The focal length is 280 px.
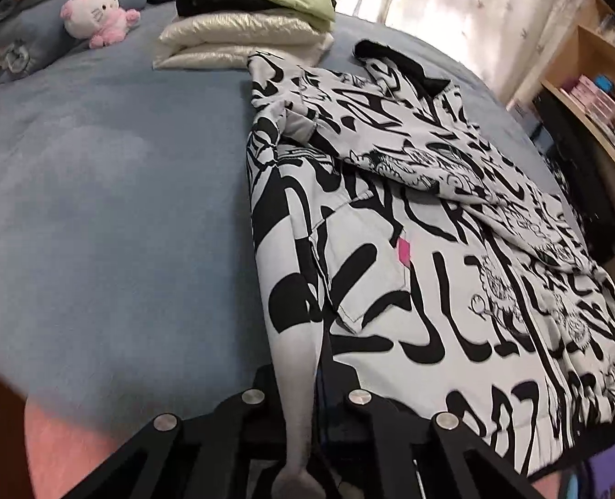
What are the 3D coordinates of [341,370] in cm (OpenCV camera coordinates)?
(1.1, 3.9, 8.5)

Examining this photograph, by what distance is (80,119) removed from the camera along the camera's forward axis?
0.25 m

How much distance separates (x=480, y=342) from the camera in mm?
174

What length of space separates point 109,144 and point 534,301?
0.49 m

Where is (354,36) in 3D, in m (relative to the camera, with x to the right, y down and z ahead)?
(0.145, -0.644, 0.668)

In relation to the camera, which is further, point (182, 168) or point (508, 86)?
point (508, 86)

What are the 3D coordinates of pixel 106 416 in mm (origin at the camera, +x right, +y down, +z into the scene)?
(-118, 95, 113)

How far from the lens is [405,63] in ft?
1.64

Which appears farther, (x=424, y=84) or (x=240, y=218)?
(x=424, y=84)

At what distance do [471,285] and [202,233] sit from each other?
222mm

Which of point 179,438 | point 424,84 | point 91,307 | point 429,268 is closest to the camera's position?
point 179,438

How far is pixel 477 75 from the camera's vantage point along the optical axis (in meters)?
1.04

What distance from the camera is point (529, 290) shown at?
0.797 ft

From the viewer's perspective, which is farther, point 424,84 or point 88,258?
point 424,84

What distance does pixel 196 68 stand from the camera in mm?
362

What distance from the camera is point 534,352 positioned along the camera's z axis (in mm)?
185

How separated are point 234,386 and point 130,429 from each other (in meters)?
0.07

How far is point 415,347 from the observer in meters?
0.15

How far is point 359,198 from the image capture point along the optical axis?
22.6 centimetres

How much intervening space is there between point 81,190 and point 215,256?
15.1 centimetres

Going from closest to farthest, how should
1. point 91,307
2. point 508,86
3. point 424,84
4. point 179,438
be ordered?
point 179,438 < point 91,307 < point 424,84 < point 508,86

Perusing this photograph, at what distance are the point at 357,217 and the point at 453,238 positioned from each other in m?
0.11

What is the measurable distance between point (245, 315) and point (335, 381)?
10.5cm
